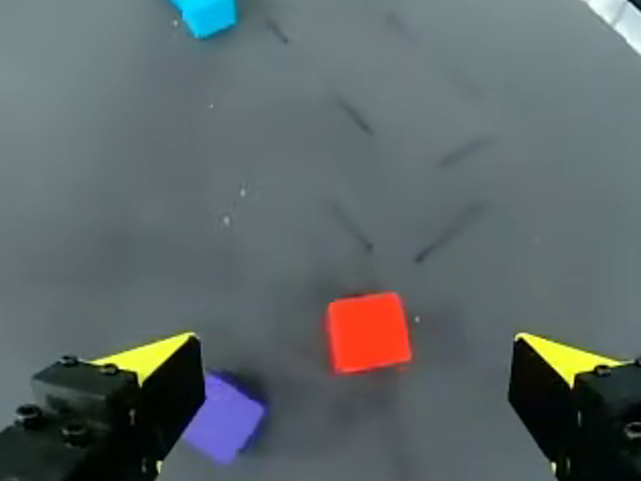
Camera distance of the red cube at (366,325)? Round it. 0.17 metres
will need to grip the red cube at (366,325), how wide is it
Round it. 0.03 metres
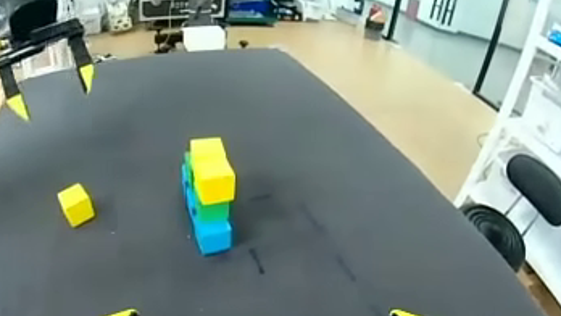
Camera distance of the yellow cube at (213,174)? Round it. 0.29 metres
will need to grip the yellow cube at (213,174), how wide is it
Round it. 0.04 metres
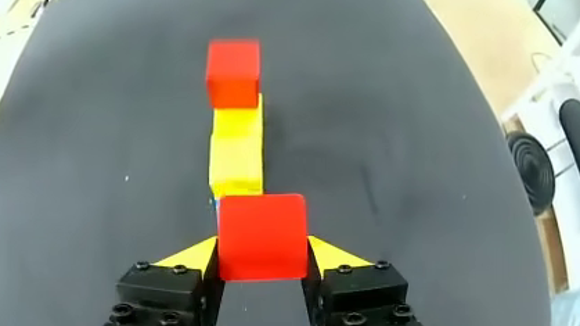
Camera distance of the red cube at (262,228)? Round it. 0.09 metres
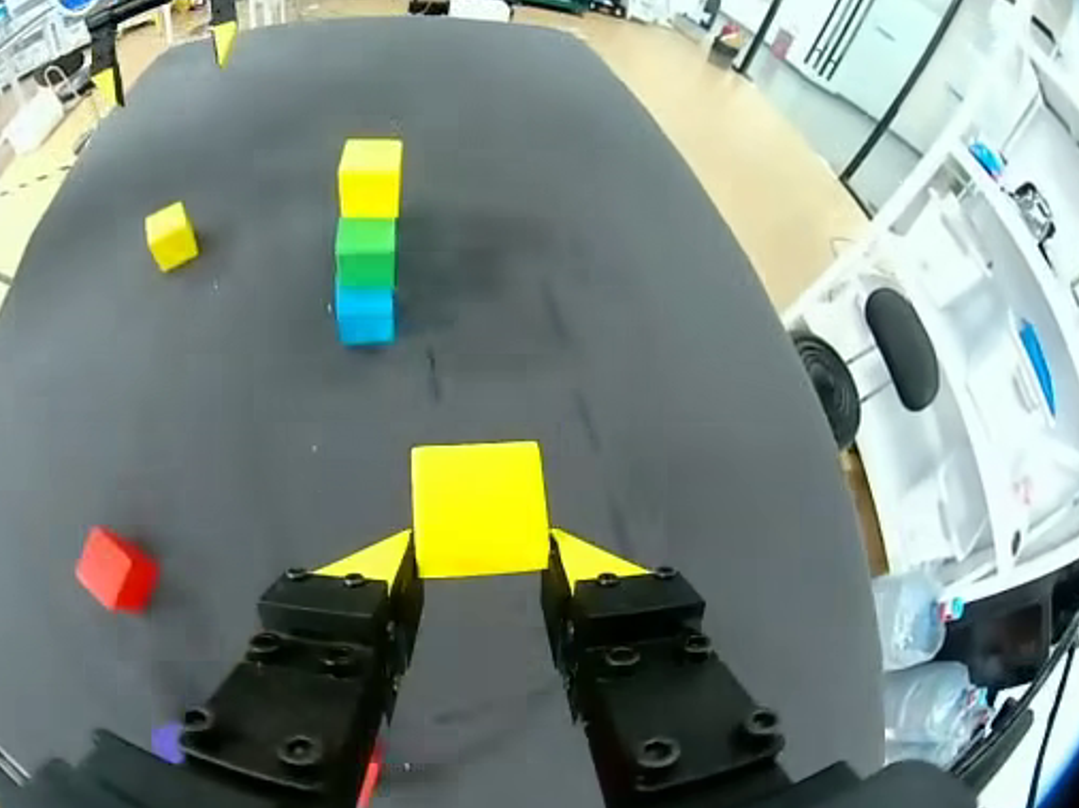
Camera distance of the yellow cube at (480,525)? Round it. 0.10 metres
